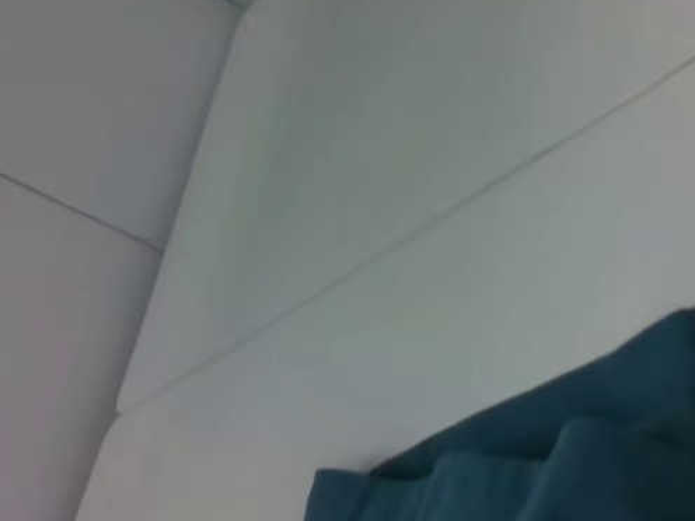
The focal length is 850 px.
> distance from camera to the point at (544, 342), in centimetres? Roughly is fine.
About 36 centimetres.
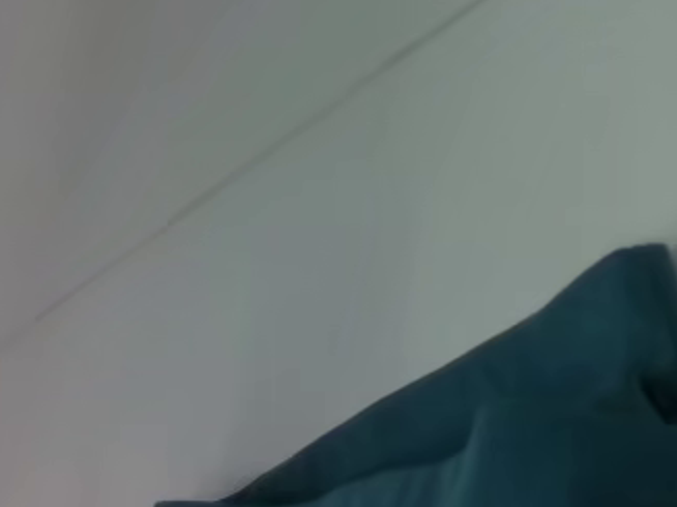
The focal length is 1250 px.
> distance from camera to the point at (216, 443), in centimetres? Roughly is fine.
About 47 centimetres.
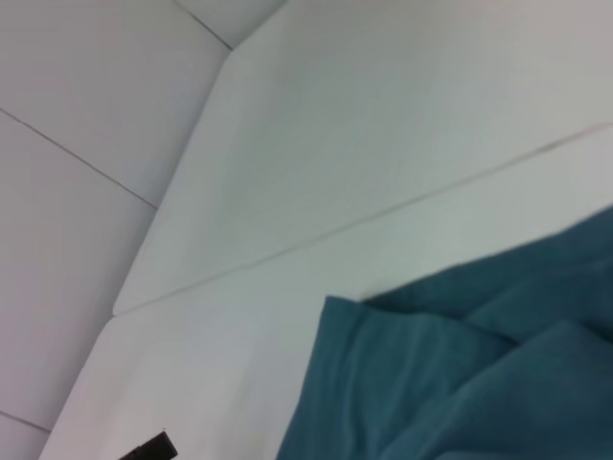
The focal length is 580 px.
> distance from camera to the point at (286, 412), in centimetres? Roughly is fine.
About 43 centimetres.
